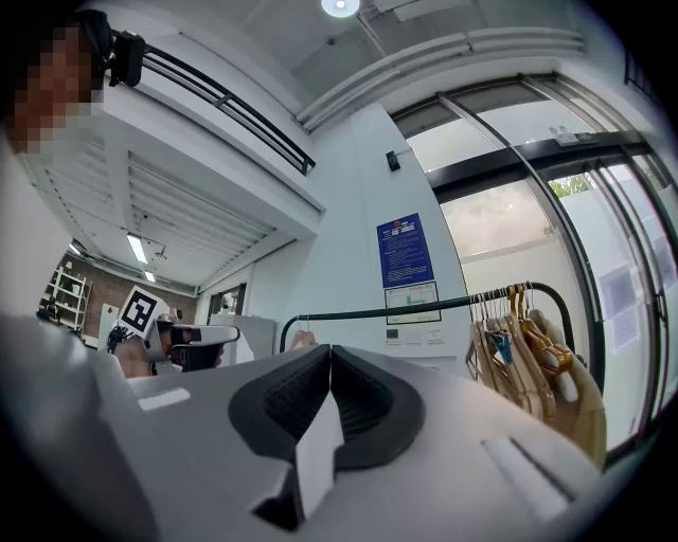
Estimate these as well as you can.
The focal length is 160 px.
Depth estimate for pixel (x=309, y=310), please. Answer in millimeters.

1293 mm

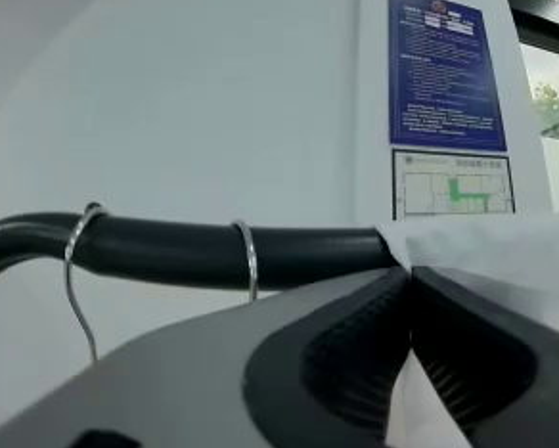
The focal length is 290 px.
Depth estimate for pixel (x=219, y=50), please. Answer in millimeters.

584 mm

